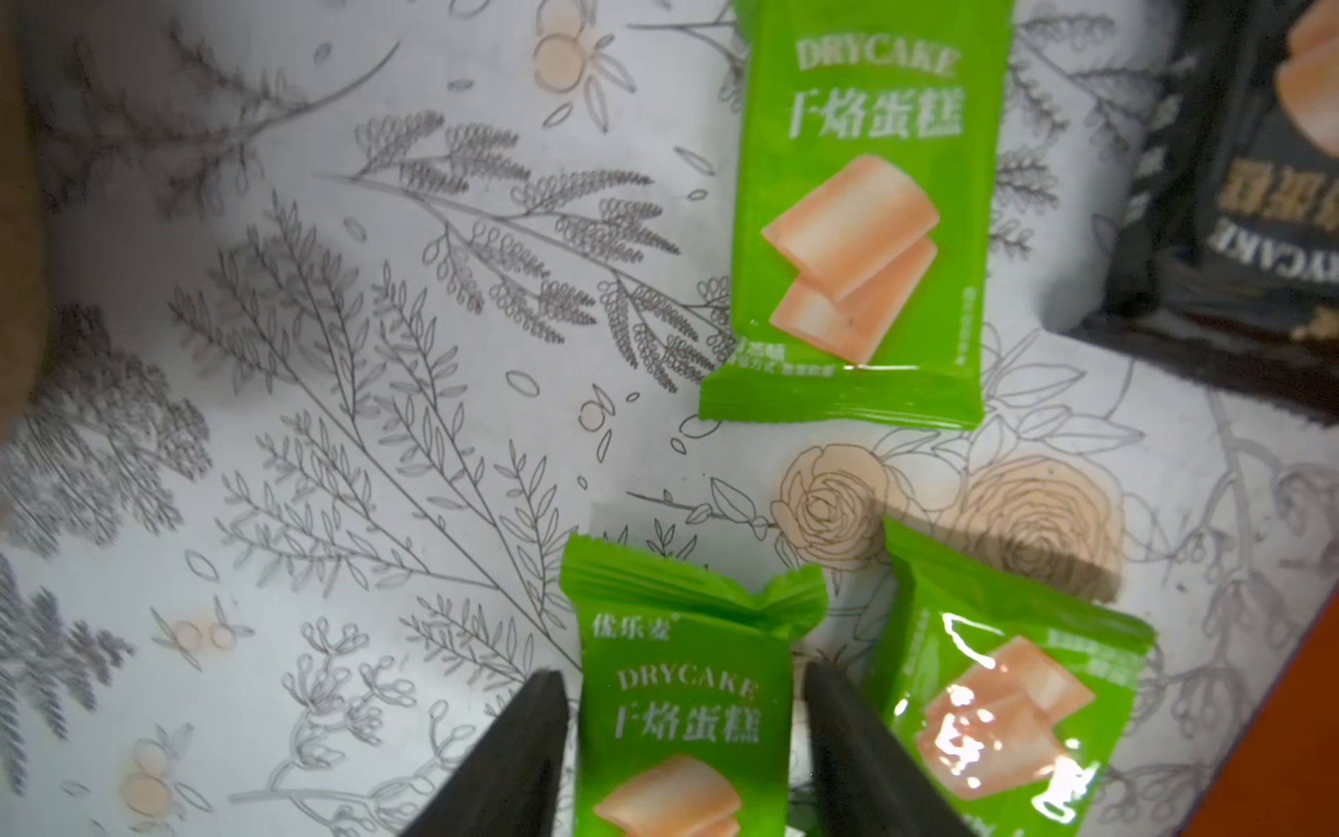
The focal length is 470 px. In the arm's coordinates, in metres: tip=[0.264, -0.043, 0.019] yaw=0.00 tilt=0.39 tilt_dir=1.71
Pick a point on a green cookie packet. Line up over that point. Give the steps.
Green cookie packet: at (673, 731)
Going straight down, the gripper lands at: (678, 688)
Error right in the image ≈ -0.001 m
Error up in the image ≈ -0.002 m
Image right, in the arm's axes = (cos(yaw), sin(yaw)) = (cos(0.00), sin(0.00)) = (1.000, 0.000)
Image up, in the arm's axes = (-sin(yaw), cos(yaw)) = (0.000, 1.000)
Move = error right × image right + error up × image up = -0.001 × (1.000, 0.000) + (-0.002) × (0.000, 1.000) = (-0.001, -0.002) m
Goal = tip + move = (0.264, -0.043) + (-0.001, -0.002) = (0.263, -0.045) m
Distance to move = √((-0.001)² + (-0.002)²) = 0.002 m
Lined up before moving (within 0.02 m)? 0.002 < 0.02, so yes
